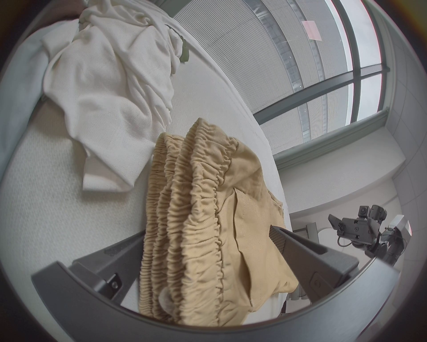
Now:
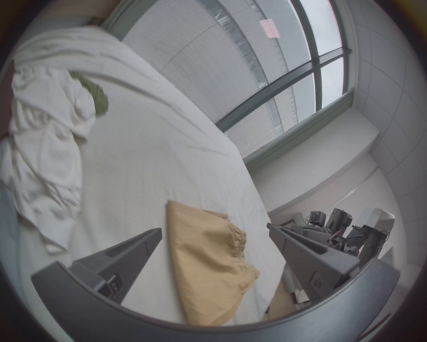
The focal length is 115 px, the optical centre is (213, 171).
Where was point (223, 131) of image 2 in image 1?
[259, 124]
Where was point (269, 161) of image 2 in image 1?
[296, 164]
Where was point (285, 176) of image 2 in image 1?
[309, 182]
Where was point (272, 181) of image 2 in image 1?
[295, 185]
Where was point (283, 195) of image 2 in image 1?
[303, 201]
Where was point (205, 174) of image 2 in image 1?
[257, 154]
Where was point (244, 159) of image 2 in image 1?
[273, 155]
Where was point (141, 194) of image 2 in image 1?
hidden
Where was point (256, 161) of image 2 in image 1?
[284, 161]
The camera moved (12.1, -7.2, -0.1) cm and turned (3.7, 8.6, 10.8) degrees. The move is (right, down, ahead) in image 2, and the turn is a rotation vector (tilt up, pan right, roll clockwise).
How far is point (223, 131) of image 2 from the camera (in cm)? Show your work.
Same point in image 1: (259, 124)
Lens distortion: too large to triangulate
Depth by eye ≈ 135.9 cm
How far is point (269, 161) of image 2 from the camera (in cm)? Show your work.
Same point in image 1: (296, 164)
Lens distortion: too large to triangulate
Depth by eye ≈ 187.5 cm
